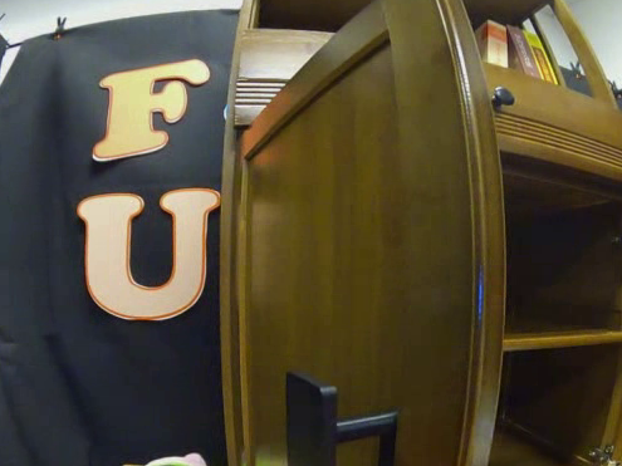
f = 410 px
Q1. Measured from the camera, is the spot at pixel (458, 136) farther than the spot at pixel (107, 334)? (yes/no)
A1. No

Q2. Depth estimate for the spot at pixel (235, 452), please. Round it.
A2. The camera is 32 cm from the spot at pixel (235, 452).

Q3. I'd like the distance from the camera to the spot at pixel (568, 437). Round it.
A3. 51 cm or so.

